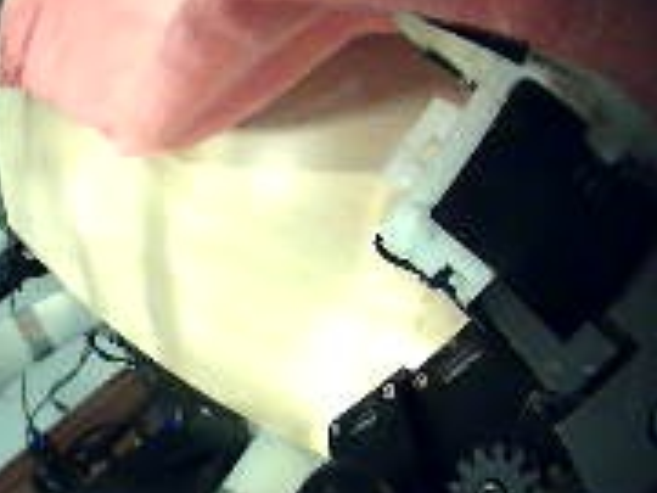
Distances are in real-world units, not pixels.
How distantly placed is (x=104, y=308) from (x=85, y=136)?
245mm

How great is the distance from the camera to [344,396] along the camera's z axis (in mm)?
209

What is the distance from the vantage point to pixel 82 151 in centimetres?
21.4

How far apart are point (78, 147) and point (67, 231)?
0.483ft

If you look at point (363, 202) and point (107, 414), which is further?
point (107, 414)

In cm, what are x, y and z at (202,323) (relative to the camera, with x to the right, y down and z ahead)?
(-11.5, 7.2, 23.6)

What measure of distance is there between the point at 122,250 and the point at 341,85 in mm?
265

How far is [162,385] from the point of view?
1.278ft

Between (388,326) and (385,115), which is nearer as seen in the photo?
(385,115)

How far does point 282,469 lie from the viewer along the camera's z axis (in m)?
0.247

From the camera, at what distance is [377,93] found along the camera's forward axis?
0.124 meters

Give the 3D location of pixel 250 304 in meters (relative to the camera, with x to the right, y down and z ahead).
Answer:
(-0.060, 0.045, 0.204)

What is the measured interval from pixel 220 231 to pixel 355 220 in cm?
9.8

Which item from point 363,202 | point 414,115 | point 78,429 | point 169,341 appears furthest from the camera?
point 78,429

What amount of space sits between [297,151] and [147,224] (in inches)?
6.29

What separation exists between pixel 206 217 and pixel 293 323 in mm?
100

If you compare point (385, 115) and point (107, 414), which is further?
point (107, 414)

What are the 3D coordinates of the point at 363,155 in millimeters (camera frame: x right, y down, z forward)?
(18, -47, 138)

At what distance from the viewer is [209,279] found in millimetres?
209

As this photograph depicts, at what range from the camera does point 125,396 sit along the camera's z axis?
1.356 metres

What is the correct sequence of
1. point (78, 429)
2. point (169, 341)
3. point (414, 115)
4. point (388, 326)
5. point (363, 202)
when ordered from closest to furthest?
point (414, 115) → point (363, 202) → point (388, 326) → point (169, 341) → point (78, 429)

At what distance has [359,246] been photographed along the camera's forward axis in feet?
0.517

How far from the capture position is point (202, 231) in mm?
193
